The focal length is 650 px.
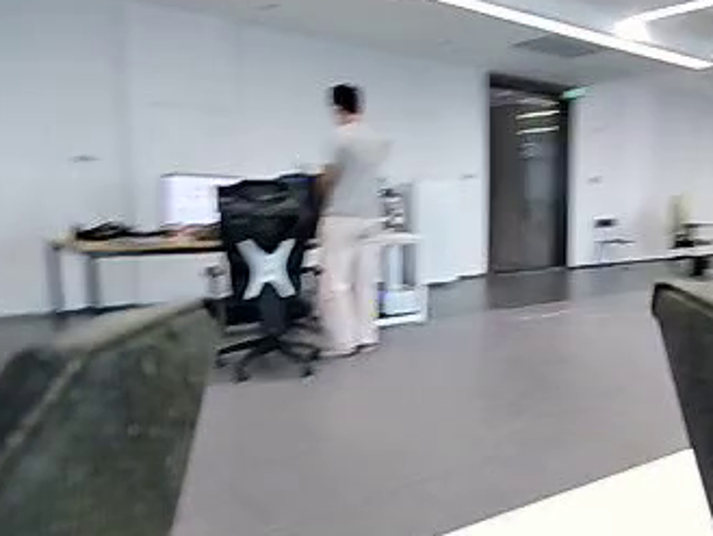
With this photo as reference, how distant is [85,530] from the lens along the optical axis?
2.57 inches

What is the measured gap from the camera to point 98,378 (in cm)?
6.9

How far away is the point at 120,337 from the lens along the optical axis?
0.245ft

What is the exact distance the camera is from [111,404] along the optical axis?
71mm

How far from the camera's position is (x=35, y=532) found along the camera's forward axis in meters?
0.059

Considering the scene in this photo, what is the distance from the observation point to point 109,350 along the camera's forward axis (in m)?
0.071

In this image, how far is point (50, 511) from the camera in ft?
0.200

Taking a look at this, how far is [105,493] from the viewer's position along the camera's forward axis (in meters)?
0.069

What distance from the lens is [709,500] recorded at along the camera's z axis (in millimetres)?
80
